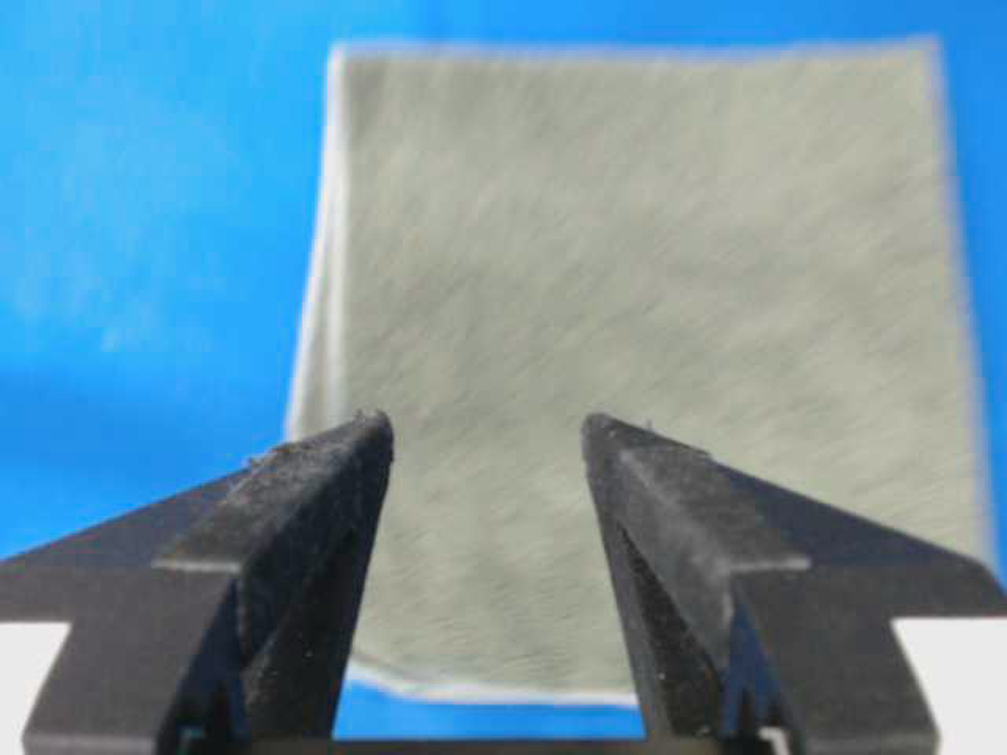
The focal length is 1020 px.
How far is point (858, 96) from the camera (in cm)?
40.9
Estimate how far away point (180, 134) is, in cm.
40.9
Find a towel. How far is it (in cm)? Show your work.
Pixel: (630, 283)
Opposite edges: (292, 380), (972, 372)
Apparent span = √((972 - 292)² + (380 - 372)²) = 680 px
Actual span ≈ 24.8 cm
Distance = focal length · actual span / apparent span = 1020 · 24.8 / 680 = 37.2 cm
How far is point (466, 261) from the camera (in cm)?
38.6
